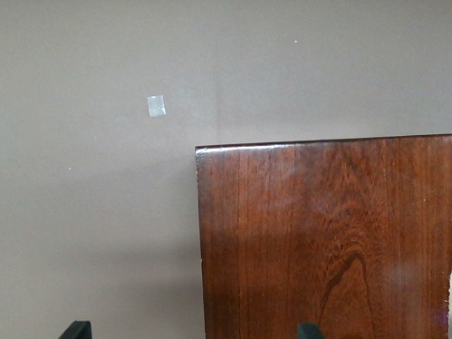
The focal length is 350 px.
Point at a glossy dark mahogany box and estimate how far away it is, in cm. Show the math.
Pixel: (326, 268)
Endpoints: (203, 291), (449, 278)
Size in the image = √((449 - 203)² + (291 - 278)²) = 246 px
Actual size ≈ 25.3 cm
Distance from the camera = focal length · actual size / size in the image = 350 · 25.3 / 246 = 36.0 cm
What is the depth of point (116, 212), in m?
0.557
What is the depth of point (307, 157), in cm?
33.9
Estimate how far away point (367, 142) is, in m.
0.338
